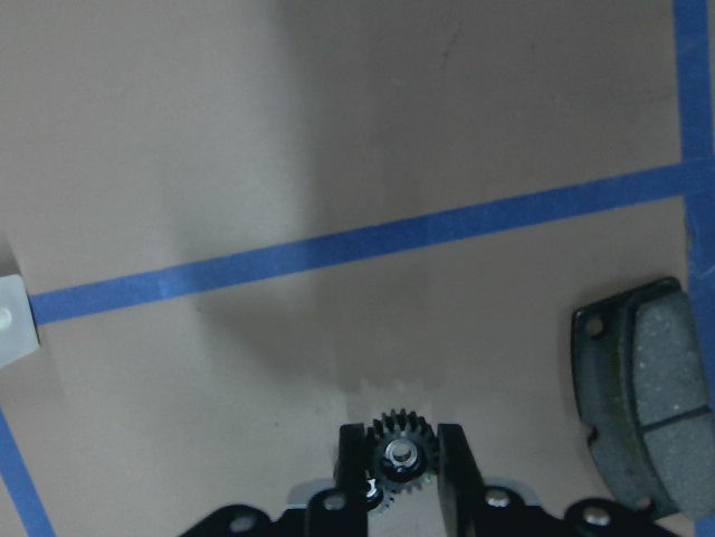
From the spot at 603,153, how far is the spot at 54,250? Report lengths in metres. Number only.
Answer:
0.172
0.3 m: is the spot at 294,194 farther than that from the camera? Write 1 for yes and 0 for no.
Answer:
0
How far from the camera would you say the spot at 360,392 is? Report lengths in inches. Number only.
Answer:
6.9
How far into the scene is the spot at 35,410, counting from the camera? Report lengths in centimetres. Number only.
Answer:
17.5
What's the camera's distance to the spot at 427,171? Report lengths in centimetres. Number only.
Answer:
15.8
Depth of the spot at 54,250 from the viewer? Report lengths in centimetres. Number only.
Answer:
16.1
